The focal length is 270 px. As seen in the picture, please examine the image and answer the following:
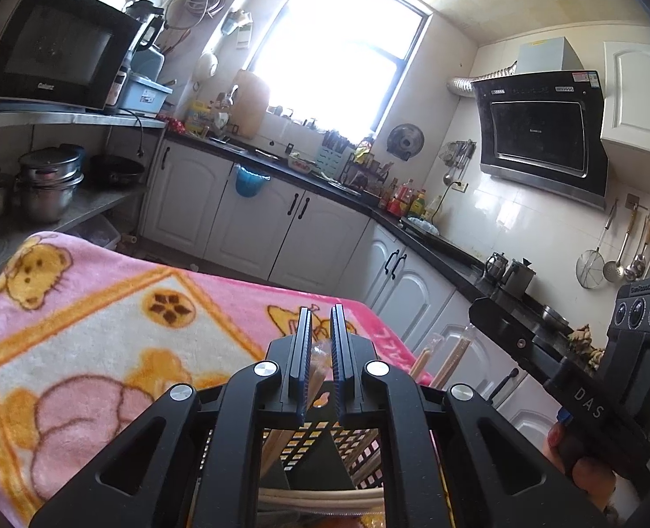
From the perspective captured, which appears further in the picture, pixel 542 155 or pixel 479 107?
pixel 479 107

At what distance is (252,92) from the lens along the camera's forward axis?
155.1 cm

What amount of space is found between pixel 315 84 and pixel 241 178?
110.7 cm

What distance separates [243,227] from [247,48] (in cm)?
133.3

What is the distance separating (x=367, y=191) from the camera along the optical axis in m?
1.870

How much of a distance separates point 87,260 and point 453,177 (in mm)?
2046

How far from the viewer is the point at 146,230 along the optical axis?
1.314 metres

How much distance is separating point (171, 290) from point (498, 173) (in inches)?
65.21

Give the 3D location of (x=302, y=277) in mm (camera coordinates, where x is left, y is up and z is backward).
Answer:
(135, -79, -1623)

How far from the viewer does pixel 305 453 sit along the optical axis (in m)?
0.197

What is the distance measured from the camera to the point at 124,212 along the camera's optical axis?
45.25 inches

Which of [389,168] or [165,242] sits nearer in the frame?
[165,242]

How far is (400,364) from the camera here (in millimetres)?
511

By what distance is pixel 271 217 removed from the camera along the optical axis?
1424mm

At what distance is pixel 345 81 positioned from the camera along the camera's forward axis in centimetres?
175.8

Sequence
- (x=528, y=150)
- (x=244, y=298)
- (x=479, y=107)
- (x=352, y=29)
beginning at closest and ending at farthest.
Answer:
(x=244, y=298)
(x=528, y=150)
(x=479, y=107)
(x=352, y=29)

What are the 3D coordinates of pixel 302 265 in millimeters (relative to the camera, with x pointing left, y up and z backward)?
(132, -10, -1587)
